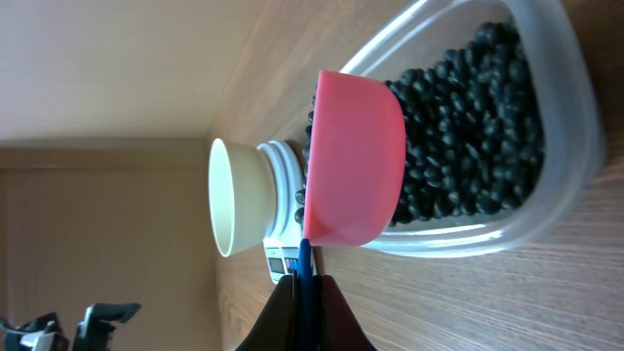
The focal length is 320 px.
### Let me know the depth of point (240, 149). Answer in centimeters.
Approximately 41.5 cm.

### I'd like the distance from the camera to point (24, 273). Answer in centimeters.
It's roughly 91.9 cm from the lens.

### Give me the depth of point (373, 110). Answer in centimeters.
11.3 cm or so.

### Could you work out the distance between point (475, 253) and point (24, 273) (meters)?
Straight line: 1.225 m.

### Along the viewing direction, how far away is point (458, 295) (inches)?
8.8 in from the camera.

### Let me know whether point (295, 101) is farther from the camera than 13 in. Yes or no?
yes

